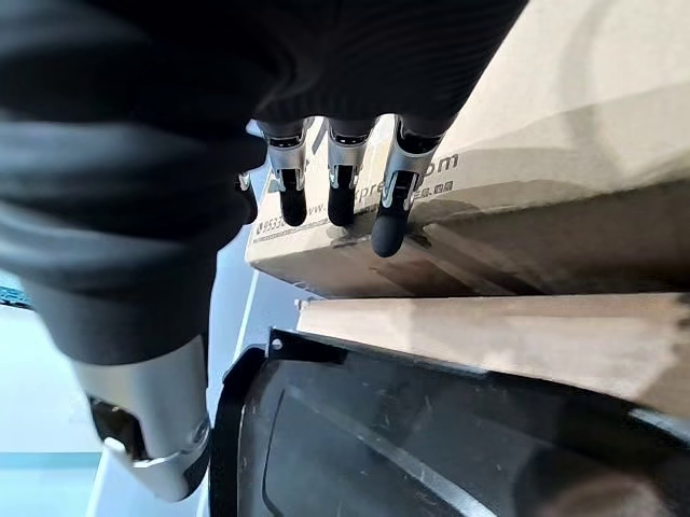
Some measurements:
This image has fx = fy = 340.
Q: When you look at this photo, can you tell me which of the two, the spot at pixel (665, 494) or the spot at pixel (528, 470), is positioned farther away from the camera that took it? Answer in a sentence.
A: The spot at pixel (528, 470) sits farther back.
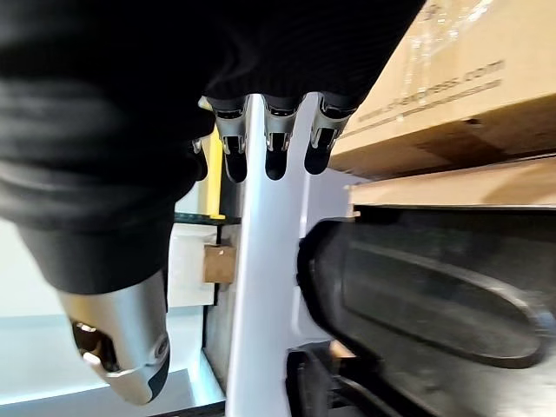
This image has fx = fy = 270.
Q: When you look at this photo, can you tell me which of the two, the spot at pixel (417, 275) or the spot at pixel (446, 139), is positioned farther away from the camera that took it? Answer in a sentence.
A: The spot at pixel (417, 275) sits farther back.
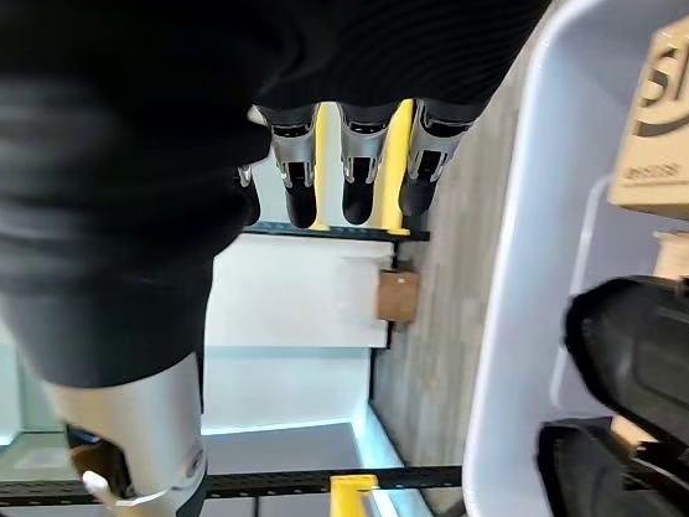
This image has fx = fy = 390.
Q: When you look at this photo, can you tell me which of the two, the spot at pixel (136, 334) or the spot at pixel (378, 118), is positioned farther away from the camera that took it? Answer in a sentence.
A: The spot at pixel (378, 118) sits farther back.
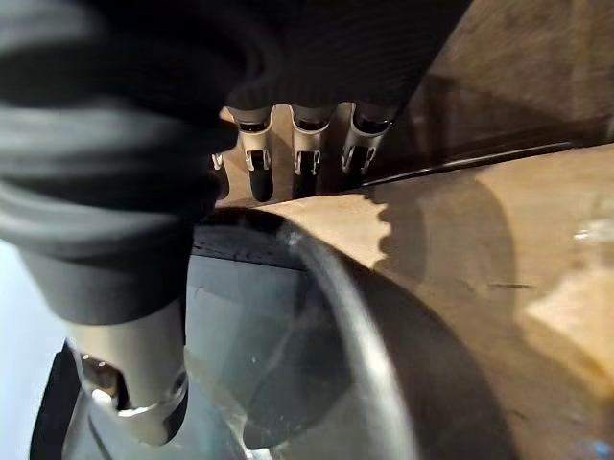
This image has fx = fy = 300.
Q: When you look at this photo, can you tell me which of the two, the spot at pixel (289, 55) or the spot at pixel (119, 54), is positioned farther away from the camera that took it? Answer in a sentence.
A: The spot at pixel (289, 55) sits farther back.
